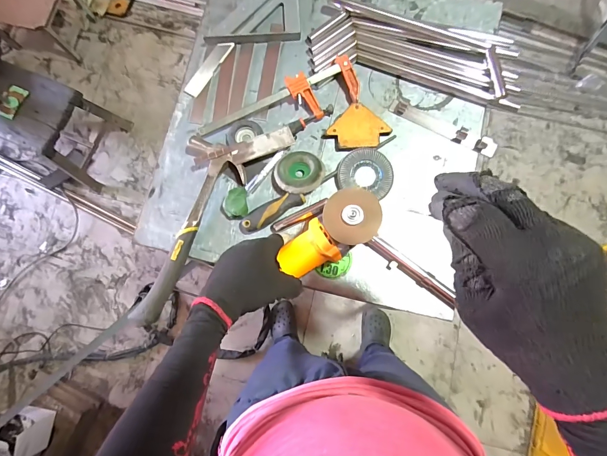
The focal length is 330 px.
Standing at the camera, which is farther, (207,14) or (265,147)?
(207,14)

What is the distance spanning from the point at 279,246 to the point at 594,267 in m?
0.366

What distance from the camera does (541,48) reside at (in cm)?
160.8

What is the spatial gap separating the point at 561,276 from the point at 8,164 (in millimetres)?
2150

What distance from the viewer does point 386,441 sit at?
1.020 ft

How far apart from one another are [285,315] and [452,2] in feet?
3.710

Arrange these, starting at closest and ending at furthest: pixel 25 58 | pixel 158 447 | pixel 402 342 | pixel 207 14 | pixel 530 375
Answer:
1. pixel 530 375
2. pixel 158 447
3. pixel 207 14
4. pixel 402 342
5. pixel 25 58

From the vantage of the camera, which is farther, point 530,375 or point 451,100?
point 451,100

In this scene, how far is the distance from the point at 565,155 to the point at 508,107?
1.262 m

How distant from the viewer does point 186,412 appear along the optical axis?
0.365 meters

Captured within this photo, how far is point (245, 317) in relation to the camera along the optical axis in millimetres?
1433

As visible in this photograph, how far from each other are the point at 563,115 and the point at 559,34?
0.464 metres

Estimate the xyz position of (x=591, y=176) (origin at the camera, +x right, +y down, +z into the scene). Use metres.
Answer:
(1.285, -0.227, 1.494)

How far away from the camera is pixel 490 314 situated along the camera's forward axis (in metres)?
0.227

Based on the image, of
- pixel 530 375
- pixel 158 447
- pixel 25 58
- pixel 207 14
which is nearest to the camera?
pixel 530 375

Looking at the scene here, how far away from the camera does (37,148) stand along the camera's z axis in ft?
3.713

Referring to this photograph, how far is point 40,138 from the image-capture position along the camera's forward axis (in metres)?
1.146

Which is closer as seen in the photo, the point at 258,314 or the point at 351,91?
the point at 351,91

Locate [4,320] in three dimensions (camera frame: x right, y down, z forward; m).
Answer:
(-1.317, 0.405, 1.467)

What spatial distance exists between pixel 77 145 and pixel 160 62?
0.576 metres

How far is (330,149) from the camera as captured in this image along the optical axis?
1.962ft

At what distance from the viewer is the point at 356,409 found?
1.182 feet

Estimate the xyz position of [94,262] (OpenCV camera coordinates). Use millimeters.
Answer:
(-927, 154, 1478)
